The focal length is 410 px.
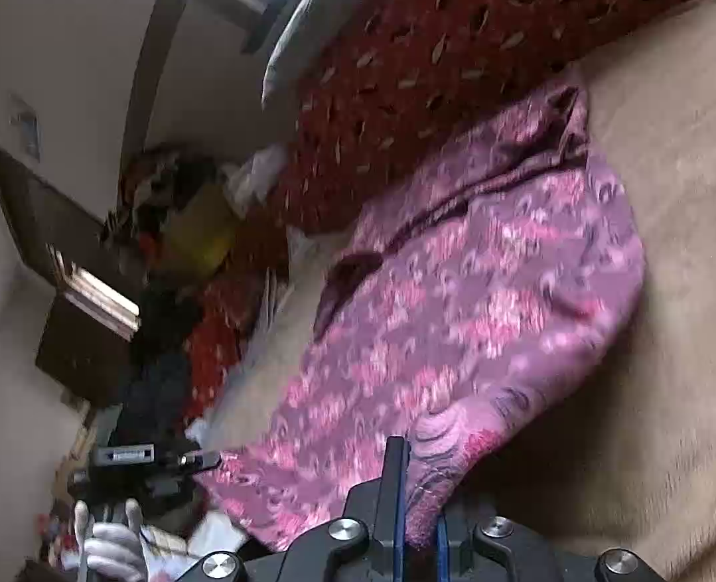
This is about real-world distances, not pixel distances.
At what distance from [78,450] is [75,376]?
74.1cm

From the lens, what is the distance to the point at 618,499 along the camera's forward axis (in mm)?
128

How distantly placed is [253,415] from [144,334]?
70.8 cm

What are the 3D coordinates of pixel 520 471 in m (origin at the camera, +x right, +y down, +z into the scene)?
(0.082, 0.091, 0.182)

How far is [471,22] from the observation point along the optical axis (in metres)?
0.469

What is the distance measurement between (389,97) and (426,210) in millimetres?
299

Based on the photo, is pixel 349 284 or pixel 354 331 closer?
pixel 354 331

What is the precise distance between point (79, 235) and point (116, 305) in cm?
104.0

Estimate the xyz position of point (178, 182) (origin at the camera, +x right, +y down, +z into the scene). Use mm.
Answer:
(-566, -348, 1166)

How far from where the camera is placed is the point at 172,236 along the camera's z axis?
1146 millimetres

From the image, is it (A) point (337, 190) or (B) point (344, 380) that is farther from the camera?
(A) point (337, 190)

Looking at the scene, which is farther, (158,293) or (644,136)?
(158,293)

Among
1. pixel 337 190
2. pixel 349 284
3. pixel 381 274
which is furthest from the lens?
pixel 337 190

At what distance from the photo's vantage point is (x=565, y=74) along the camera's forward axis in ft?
1.249

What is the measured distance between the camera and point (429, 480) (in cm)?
9.1

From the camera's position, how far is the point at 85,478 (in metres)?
0.307

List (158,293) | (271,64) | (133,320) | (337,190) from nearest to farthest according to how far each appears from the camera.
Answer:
(271,64) < (337,190) < (158,293) < (133,320)

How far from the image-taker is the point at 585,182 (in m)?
0.258

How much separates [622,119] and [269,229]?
0.903 metres

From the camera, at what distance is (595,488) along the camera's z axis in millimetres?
141

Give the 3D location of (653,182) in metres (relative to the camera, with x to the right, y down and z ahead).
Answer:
(0.184, -0.077, 0.205)

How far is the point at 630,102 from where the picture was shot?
27.1 centimetres

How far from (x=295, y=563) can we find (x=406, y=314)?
0.312 metres
